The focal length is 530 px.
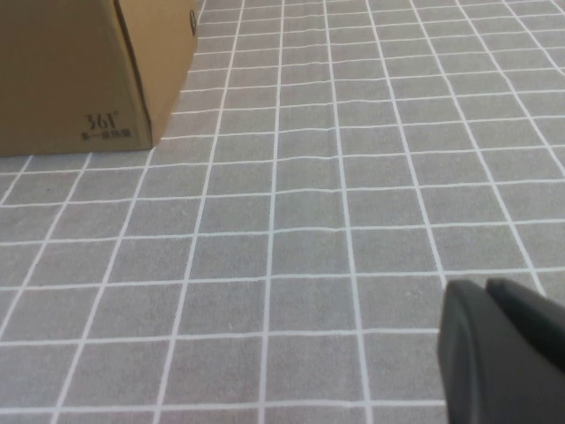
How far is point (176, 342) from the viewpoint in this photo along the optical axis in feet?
0.895

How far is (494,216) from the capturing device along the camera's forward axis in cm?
32.6

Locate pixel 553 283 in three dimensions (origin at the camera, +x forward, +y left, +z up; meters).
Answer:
(0.284, -0.147, -0.035)

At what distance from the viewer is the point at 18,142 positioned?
16.22 inches

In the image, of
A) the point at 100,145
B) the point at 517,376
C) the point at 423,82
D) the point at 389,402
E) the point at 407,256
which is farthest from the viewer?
the point at 423,82

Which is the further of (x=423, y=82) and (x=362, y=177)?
(x=423, y=82)

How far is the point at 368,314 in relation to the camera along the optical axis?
0.276 m

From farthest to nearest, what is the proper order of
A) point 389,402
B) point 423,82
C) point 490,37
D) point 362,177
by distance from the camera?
point 490,37 > point 423,82 > point 362,177 > point 389,402

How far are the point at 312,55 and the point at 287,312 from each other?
31.5 centimetres

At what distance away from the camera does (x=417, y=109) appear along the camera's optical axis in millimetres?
427

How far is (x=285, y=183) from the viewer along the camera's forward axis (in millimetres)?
367

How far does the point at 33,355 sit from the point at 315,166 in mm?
214

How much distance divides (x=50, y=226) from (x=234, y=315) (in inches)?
5.94

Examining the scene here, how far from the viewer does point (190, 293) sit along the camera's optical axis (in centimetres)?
29.7

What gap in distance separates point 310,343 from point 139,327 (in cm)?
9.1

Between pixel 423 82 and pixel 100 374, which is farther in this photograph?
pixel 423 82

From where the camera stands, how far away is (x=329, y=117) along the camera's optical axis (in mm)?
429

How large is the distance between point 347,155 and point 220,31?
272 mm

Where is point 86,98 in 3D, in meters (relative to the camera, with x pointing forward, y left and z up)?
(0.383, 0.135, 0.086)

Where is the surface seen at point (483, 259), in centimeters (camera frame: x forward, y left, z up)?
(30.0, -11.7, -2.3)

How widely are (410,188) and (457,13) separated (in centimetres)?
30.7

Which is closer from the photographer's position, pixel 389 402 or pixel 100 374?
pixel 389 402

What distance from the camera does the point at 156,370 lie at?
261 mm
